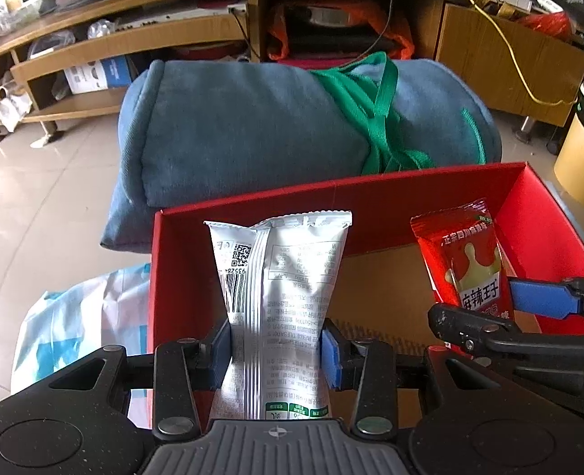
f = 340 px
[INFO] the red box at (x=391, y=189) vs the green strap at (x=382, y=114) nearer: red box
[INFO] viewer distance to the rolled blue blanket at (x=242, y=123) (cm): 23.1
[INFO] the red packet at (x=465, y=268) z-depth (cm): 15.1
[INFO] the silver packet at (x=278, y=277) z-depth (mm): 137
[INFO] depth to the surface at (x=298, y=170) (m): 0.236
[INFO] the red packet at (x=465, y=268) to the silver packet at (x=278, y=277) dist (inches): 3.7
